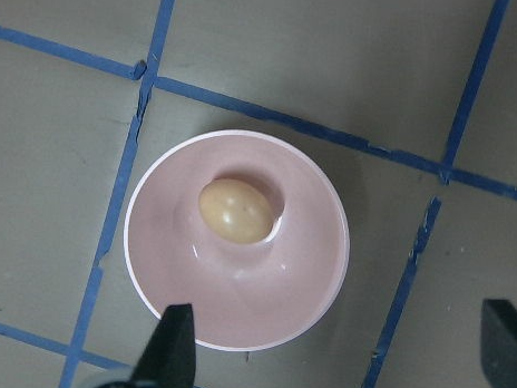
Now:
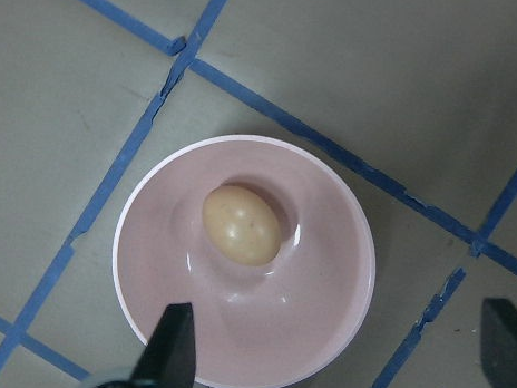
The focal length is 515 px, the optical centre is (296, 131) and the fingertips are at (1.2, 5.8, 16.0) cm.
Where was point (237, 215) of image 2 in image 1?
[228, 203]
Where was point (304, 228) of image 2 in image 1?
[290, 199]
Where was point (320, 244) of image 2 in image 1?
[305, 211]
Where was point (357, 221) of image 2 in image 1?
[326, 185]
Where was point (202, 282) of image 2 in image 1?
[214, 268]
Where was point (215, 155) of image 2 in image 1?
[193, 156]
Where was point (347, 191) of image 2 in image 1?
[309, 161]
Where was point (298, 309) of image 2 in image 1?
[297, 271]
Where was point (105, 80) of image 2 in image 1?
[87, 117]
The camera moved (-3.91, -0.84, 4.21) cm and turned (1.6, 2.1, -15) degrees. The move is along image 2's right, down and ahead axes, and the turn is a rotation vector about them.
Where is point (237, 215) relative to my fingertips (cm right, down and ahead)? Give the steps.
Same point in image 1: (228, 203)
Lens distortion: small
With the camera's turn undone = (228, 203) rotated by (-1.6, -2.1, 15) degrees = (190, 195)
Parallax in x = 190 - 237 = -47 px
Pixels from centre = 190 - 296 = -106 px
Depth = (focal length × move right - pixels from centre × move ahead) / parallax = (515 × (-3.91) - (-106) × 4.21) / (-47) = (-2013.65 - (-446.26)) / (-47) = -1567.39 / (-47) = 33.3 cm
Right of the camera = (x - centre x) × depth / focal length = (237 - 296) × 33.3 / 515 = -3.8 cm
Down from the camera = (y - centre y) × depth / focal length = (215 - 131) × 33.3 / 515 = 5.4 cm
Offset = (right, down, depth) - fingertips = (-3.8, 5.4, 33.3) - (1.2, 5.8, 16.0) = (-5.0, -0.4, 17.3) cm
Would the fingertips close on that exact spot? no
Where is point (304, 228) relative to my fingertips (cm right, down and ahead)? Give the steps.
Same point in image 1: (290, 199)
Lens distortion: small
With the camera's turn undone = (290, 199) rotated by (-1.6, -2.1, 15) degrees = (252, 207)
Parallax in x = 252 - 304 = -52 px
Pixels from centre = 252 - 296 = -44 px
Depth = (focal length × move right - pixels from centre × move ahead) / parallax = (515 × (-3.91) - (-44) × 4.21) / (-52) = (-2013.65 - (-185.24)) / (-52) = -1828.41 / (-52) = 35.2 cm
Right of the camera = (x - centre x) × depth / focal length = (304 - 296) × 35.2 / 515 = 0.5 cm
Down from the camera = (y - centre y) × depth / focal length = (228 - 131) × 35.2 / 515 = 6.6 cm
Offset = (right, down, depth) - fingertips = (0.5, 6.6, 35.2) - (1.2, 5.8, 16.0) = (-0.7, 0.8, 19.2) cm
Would the fingertips close on that exact spot? no
